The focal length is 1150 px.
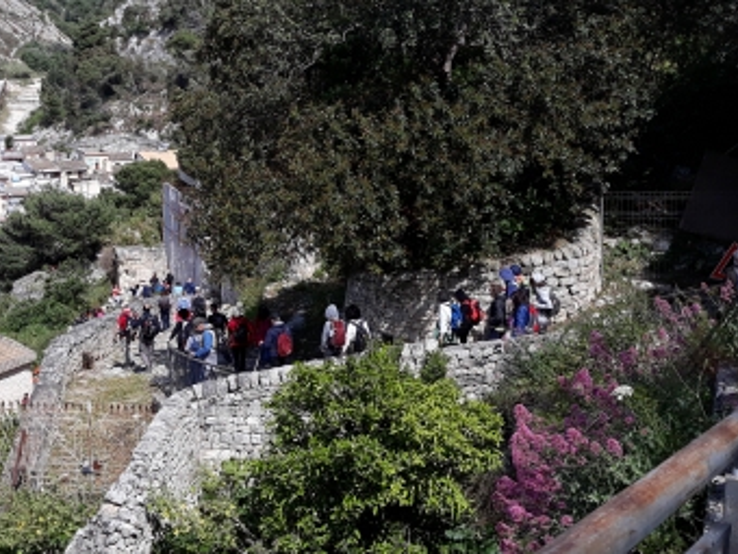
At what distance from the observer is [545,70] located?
14.6 metres

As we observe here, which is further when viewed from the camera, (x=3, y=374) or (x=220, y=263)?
(x=3, y=374)

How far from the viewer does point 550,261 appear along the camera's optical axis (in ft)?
49.5

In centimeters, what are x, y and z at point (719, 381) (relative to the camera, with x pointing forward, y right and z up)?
(644, 192, -57)

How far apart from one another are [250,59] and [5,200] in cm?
4844

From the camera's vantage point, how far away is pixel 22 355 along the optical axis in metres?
28.0

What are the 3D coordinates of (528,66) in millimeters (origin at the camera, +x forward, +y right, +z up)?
(14528, 1992, 2639)

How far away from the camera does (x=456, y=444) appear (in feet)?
32.0

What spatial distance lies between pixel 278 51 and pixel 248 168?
1907 mm

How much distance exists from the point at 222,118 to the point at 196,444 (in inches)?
306

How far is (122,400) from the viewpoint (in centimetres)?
1588

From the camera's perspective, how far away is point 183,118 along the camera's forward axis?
23.0 meters

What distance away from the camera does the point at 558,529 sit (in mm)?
6679

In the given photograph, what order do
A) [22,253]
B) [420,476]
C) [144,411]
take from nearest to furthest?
[420,476], [144,411], [22,253]

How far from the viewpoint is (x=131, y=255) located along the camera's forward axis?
101 feet

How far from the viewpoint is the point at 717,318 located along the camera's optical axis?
862 cm

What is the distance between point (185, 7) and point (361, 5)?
214ft

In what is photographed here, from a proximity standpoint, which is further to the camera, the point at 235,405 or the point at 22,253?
the point at 22,253

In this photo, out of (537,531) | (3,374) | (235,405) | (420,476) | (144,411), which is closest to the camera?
(537,531)

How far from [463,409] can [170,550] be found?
3.18 meters

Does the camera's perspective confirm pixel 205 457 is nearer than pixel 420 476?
No

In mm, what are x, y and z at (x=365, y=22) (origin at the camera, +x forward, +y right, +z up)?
(15770, -48, 3486)

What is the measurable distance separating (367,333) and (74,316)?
858 inches
